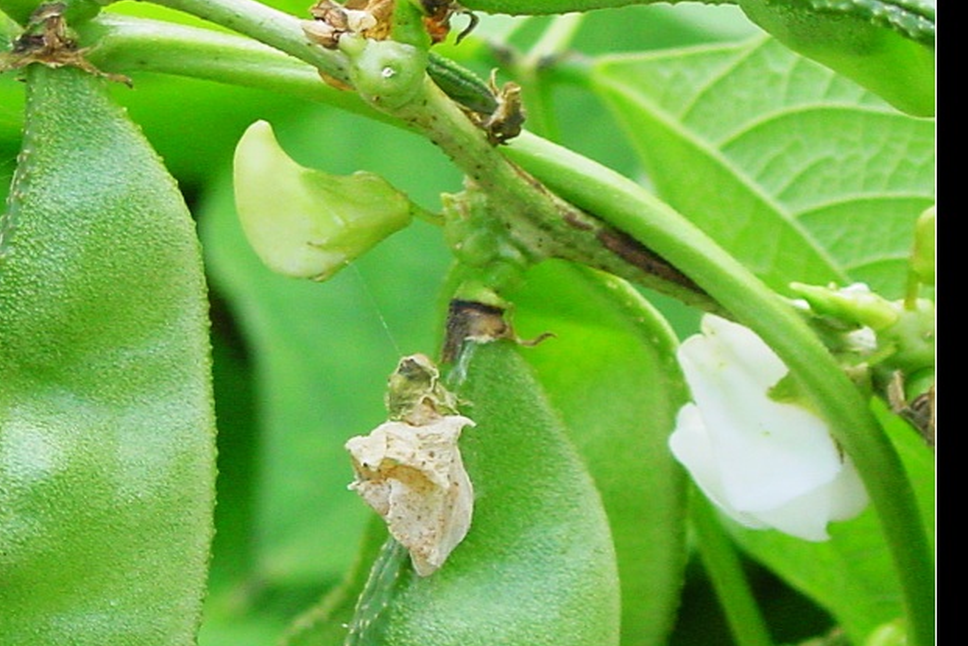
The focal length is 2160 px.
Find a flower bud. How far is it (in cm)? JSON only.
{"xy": [758, 439], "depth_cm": 16.0}
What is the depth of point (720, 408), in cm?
16.2
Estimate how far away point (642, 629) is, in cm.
17.9
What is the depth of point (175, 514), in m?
0.15
